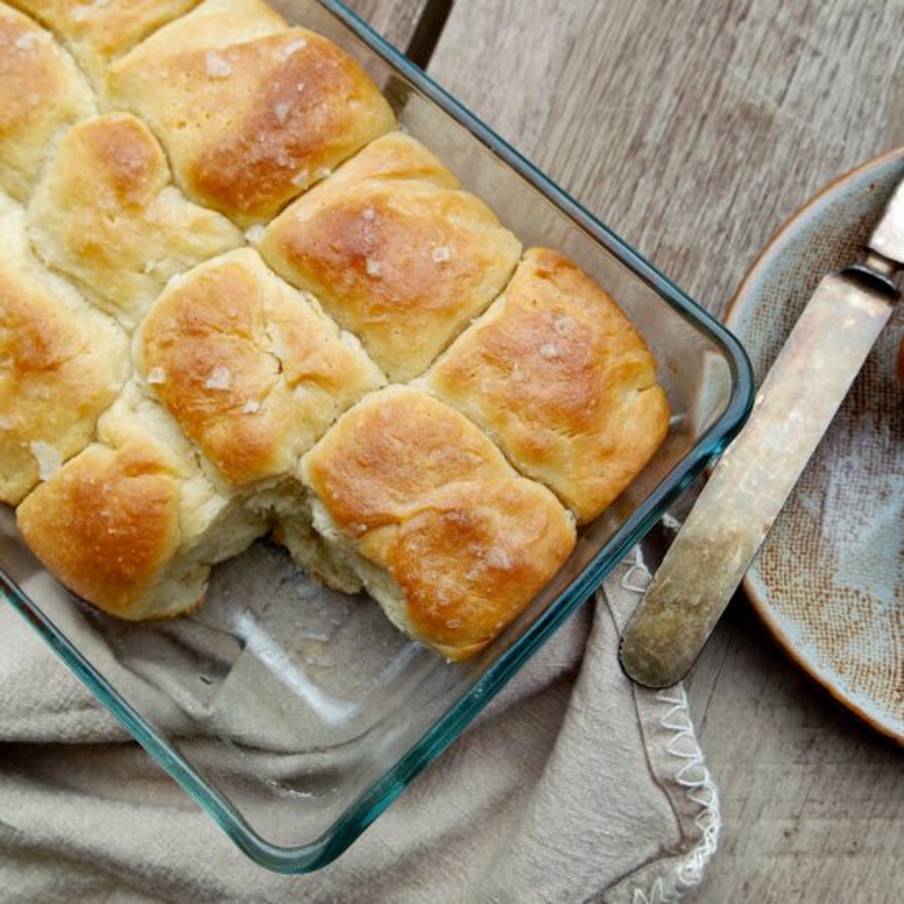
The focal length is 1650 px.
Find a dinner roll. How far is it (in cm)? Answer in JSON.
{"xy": [433, 518], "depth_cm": 49.3}
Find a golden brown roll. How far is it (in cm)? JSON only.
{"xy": [559, 383], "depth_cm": 49.9}
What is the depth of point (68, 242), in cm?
50.9
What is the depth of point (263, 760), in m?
0.551
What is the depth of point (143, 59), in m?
0.513
